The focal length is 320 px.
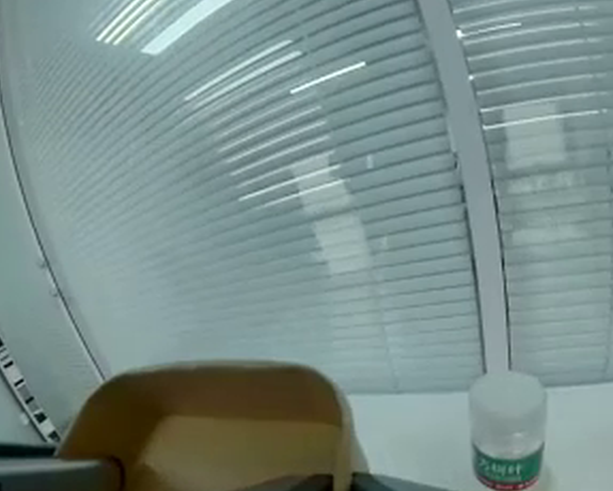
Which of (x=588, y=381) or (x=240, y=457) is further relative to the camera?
(x=588, y=381)

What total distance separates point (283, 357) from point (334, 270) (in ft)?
0.67

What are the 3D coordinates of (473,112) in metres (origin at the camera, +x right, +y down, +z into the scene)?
(0.186, -0.163, 0.347)

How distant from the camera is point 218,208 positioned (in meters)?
0.54

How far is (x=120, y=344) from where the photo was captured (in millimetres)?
793

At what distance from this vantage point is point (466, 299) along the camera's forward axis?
40.1 cm

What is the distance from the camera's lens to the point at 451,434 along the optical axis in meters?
0.35

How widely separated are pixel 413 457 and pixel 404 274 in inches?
9.83

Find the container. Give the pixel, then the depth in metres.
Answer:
(212, 415), 0.158 metres

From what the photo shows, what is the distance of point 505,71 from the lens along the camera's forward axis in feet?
1.07

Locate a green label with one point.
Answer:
(509,470)

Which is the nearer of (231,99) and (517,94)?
(517,94)

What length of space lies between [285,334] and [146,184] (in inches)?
15.10

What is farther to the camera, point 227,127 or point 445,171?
point 227,127

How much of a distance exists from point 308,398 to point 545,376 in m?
0.43

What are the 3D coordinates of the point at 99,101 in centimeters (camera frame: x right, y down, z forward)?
(-41.9, -30.7, 61.5)

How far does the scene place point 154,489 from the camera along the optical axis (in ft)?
0.45

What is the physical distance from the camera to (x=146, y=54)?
54.1cm

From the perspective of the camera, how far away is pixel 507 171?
348 millimetres
